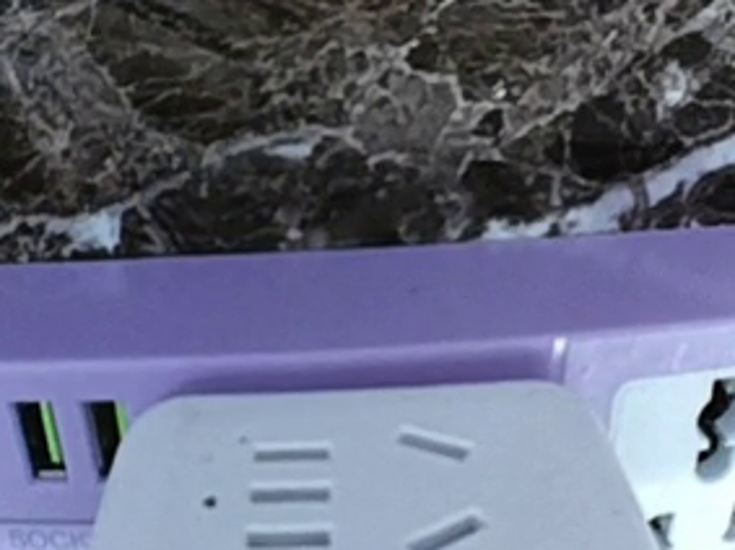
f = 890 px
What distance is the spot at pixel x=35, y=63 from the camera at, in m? about 0.119 metres
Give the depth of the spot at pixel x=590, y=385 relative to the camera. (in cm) about 11.0 centimetres
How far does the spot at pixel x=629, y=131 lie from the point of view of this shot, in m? about 0.130 metres
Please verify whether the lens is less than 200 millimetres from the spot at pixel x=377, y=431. yep
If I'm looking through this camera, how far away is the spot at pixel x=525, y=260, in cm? about 12.5 centimetres
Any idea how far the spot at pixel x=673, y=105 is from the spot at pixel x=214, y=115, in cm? about 6.9 centimetres
